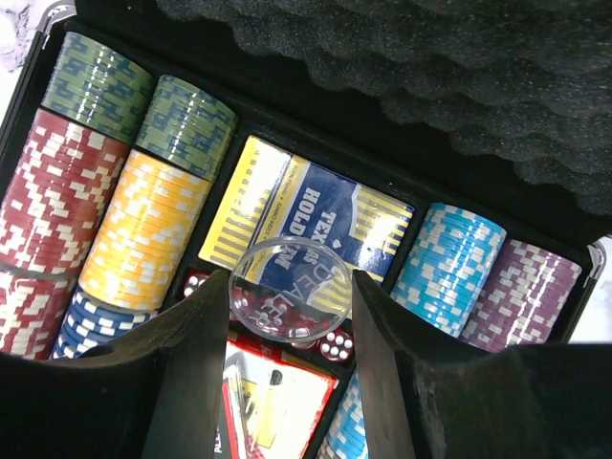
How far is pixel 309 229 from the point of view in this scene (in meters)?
0.19

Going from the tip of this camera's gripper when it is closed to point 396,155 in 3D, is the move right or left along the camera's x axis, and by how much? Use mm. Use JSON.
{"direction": "right", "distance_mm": 47}

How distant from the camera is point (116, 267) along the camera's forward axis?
0.541ft

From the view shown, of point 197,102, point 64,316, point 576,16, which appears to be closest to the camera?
point 576,16

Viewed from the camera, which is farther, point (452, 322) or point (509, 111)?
point (452, 322)

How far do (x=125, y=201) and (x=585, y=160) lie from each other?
0.614ft

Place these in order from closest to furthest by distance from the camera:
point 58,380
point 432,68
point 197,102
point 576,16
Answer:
point 58,380 < point 576,16 < point 432,68 < point 197,102

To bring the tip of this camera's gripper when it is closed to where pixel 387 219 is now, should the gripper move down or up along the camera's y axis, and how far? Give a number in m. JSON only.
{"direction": "up", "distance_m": 0.026}

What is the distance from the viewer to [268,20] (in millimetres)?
147

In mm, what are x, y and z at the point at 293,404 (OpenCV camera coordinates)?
(-8, 91, 195)

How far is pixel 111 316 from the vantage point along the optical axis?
16.7cm

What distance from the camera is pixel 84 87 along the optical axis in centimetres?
15.8

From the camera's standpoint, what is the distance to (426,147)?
17.3 cm

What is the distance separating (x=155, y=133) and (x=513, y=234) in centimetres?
17.5

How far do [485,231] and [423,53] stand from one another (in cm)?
9.2

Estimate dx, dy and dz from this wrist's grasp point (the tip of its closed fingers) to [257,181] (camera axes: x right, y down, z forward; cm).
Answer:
(-1.9, -4.4, 3.4)

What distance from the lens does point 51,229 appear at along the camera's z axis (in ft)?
0.54

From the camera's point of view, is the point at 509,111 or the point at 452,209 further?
the point at 452,209

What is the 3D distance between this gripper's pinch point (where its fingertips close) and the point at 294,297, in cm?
1.4

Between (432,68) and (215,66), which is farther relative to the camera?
(215,66)

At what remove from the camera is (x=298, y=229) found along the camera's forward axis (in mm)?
187

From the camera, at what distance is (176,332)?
0.287ft

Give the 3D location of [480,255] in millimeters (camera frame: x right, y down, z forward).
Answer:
(80, 11, 174)

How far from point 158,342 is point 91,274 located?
0.353 feet

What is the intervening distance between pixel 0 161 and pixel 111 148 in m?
0.05

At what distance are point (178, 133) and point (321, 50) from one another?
6.9 centimetres

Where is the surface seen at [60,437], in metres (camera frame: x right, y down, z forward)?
(-0.032, 0.026, 0.047)
